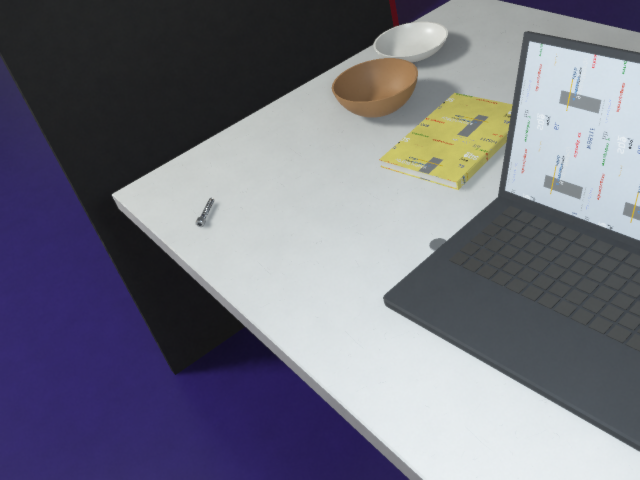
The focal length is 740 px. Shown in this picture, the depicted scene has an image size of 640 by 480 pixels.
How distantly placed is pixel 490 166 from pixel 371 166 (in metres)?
0.161

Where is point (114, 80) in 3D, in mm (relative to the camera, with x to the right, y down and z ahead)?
(-362, -281, 1296)

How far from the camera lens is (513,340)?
2.327 feet

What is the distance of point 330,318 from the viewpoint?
0.805 m

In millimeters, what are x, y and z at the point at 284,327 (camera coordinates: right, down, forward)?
(-39, 96, 811)

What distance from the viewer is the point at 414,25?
4.139 feet

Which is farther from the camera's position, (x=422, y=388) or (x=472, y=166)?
(x=472, y=166)

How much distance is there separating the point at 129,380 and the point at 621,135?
4.160ft

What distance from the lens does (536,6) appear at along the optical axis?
2.652 m

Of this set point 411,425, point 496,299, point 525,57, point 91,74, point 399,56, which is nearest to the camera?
point 411,425

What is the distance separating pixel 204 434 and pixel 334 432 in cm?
27.6

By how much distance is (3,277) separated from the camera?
2112 mm

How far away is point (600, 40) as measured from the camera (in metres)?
1.128

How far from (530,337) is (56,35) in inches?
35.95

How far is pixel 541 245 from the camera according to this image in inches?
31.42

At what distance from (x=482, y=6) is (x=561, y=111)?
1.949 feet

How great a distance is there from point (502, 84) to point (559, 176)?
32.7cm

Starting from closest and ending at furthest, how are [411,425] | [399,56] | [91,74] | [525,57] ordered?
[411,425], [525,57], [399,56], [91,74]

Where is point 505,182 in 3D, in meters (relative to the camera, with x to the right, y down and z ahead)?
(0.219, -0.068, 0.869)

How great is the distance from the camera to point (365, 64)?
114.7cm

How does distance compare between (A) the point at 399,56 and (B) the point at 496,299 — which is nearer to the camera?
(B) the point at 496,299

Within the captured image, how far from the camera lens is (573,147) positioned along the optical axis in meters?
0.789
